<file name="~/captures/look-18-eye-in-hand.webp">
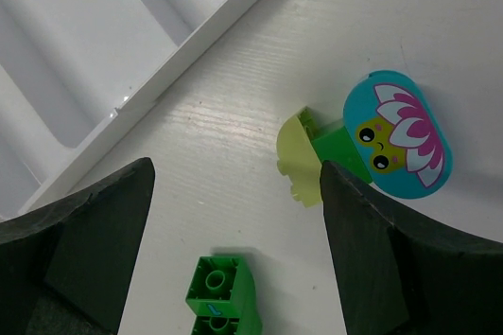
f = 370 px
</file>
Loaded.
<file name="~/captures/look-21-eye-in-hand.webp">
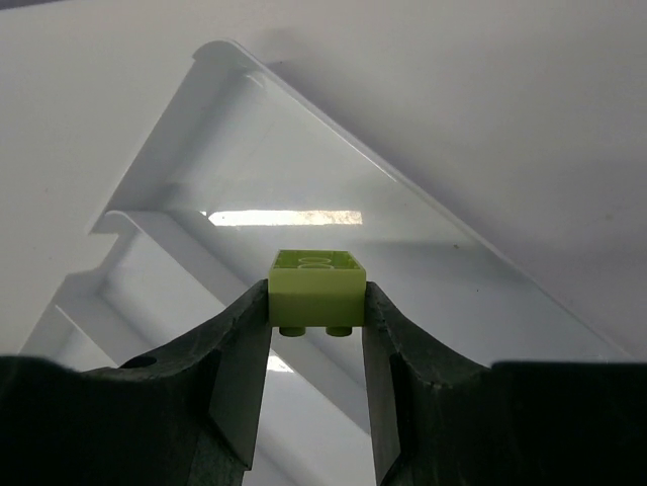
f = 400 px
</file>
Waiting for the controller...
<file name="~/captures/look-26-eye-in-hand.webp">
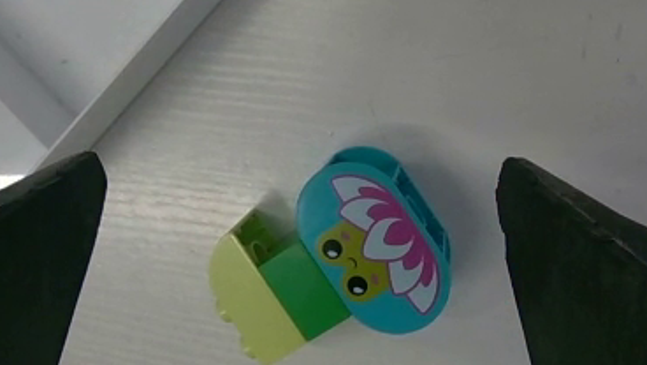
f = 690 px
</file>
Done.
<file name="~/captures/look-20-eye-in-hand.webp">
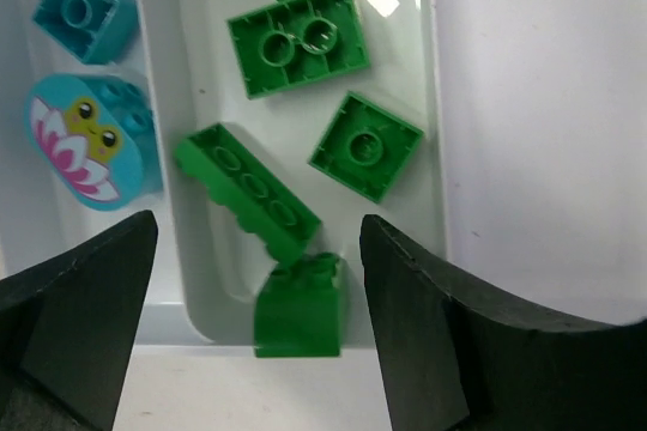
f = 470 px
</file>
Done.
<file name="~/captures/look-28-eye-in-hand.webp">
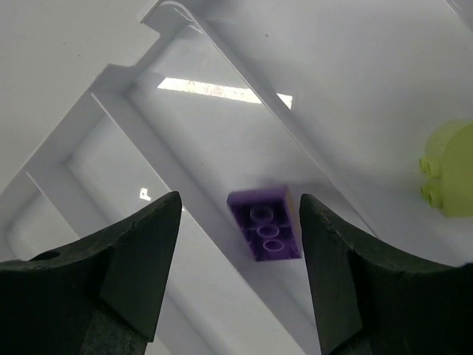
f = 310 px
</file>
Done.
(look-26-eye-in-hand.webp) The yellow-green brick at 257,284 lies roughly 10.7 centimetres from the fingertips.
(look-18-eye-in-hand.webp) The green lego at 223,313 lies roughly 12.7 centimetres from the fingertips.
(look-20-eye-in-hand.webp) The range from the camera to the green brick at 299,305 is 17.4 centimetres.
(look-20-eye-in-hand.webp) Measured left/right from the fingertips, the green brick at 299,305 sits 1.5 centimetres right.
